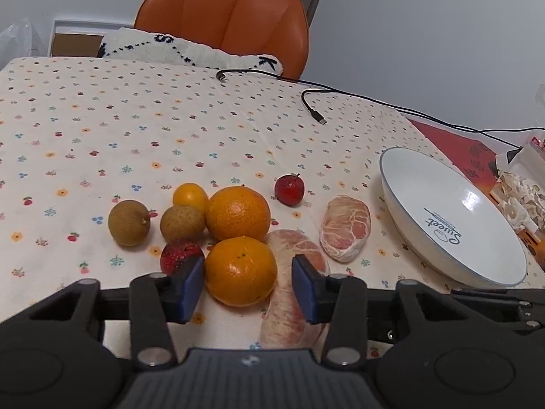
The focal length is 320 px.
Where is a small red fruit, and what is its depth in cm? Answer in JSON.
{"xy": [290, 188], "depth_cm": 26.0}
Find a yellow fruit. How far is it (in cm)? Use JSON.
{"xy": [188, 194], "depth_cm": 21.2}
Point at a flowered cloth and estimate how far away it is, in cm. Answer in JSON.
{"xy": [12, 194], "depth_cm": 18.0}
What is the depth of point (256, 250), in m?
0.171
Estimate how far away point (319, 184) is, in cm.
30.6
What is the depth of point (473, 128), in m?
0.885
